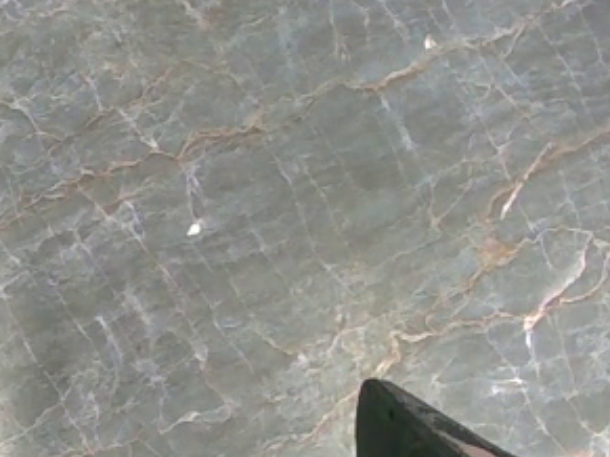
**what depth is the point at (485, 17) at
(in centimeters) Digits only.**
34.4

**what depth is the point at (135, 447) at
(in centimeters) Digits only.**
30.4

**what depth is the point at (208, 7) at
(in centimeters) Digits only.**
32.2

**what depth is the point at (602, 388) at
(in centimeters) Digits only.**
34.4

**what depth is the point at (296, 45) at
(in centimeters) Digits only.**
32.8

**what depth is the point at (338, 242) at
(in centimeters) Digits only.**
32.6

